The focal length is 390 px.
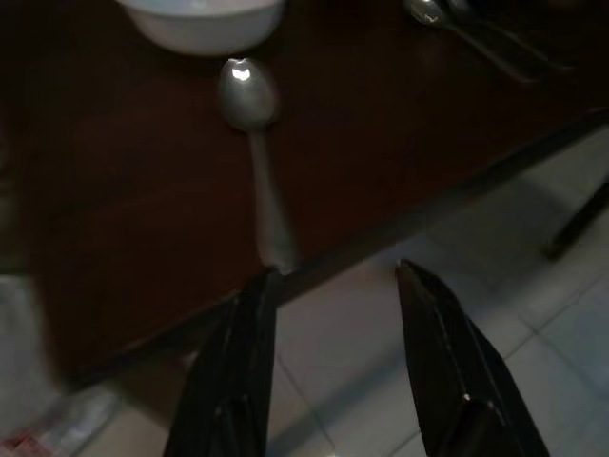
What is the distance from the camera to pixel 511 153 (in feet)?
1.009

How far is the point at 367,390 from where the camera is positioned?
805 millimetres

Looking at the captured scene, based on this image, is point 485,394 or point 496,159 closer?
point 485,394

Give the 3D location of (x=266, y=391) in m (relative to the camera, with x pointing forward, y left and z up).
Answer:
(0.084, 0.009, -0.035)

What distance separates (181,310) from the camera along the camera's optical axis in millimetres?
216

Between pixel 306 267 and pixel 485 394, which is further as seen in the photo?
pixel 306 267

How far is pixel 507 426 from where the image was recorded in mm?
62

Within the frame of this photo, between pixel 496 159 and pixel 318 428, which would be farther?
pixel 318 428

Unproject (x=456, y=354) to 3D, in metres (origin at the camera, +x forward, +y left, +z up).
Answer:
(0.073, -0.028, -0.024)

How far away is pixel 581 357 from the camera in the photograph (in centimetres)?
83.7

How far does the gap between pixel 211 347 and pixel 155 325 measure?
154 mm

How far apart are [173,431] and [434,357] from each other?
5.1cm

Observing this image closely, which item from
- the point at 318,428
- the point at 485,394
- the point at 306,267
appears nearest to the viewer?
the point at 485,394

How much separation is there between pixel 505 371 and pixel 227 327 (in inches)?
2.14

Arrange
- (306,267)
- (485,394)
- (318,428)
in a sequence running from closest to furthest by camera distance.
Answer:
1. (485,394)
2. (306,267)
3. (318,428)

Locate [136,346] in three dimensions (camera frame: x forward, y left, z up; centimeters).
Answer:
(20.6, 9.2, -6.3)

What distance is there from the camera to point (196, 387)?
68 millimetres

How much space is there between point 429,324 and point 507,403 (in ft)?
0.070

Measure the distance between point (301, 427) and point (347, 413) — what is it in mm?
98

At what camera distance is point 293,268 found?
233mm

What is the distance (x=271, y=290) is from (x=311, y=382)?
786mm

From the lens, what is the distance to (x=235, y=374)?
6.9 cm

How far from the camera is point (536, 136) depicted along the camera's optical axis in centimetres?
32.0
